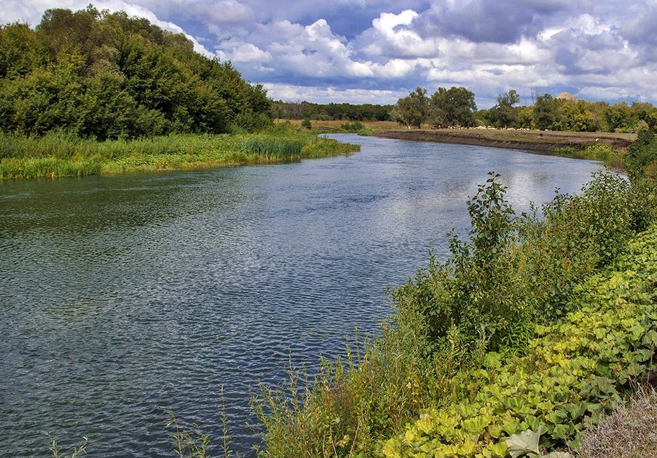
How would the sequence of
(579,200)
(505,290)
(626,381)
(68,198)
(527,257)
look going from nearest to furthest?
(626,381) → (505,290) → (527,257) → (579,200) → (68,198)

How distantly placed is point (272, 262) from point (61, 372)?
24.1 feet

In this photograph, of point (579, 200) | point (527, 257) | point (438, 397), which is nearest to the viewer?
point (438, 397)

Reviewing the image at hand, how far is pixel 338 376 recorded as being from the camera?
700 centimetres

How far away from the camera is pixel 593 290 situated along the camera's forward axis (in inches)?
366

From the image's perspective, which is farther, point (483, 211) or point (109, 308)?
point (109, 308)

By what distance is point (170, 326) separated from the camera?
37.1ft

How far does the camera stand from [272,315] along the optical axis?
1183 centimetres

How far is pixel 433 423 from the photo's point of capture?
19.0 ft

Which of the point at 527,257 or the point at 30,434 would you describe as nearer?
the point at 30,434

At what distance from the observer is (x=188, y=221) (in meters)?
22.1

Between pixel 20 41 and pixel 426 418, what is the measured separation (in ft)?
158

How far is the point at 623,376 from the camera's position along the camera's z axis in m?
5.49

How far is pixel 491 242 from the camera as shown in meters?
9.03

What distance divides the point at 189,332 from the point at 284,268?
4674 mm

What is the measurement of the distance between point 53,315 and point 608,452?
10.7 metres

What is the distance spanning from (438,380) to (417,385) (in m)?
0.49

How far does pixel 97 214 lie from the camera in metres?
22.8

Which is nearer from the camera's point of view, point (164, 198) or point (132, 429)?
point (132, 429)

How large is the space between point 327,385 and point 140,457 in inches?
94.8

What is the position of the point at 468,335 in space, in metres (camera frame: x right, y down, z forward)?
(1.99, 1.51, 8.42)

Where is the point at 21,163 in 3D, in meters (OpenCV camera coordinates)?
(-17.38, -3.68, 33.82)

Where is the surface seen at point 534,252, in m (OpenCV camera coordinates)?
(3.85, 0.45, 11.12)
